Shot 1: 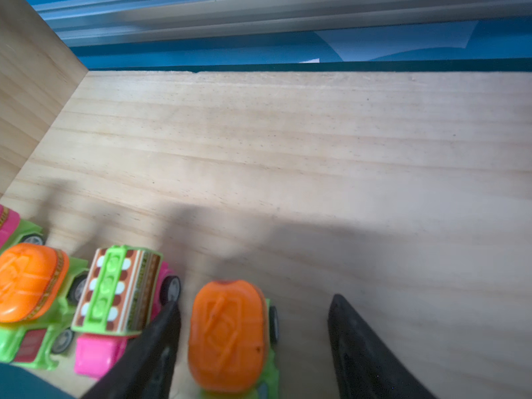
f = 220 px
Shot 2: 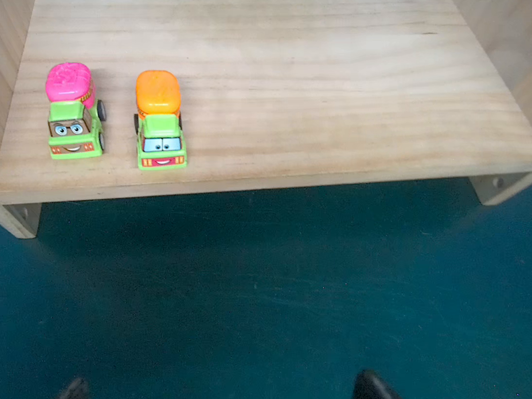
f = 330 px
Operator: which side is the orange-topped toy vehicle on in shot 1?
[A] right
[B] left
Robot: [B] left
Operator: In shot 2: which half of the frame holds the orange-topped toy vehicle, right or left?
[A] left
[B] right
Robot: [A] left
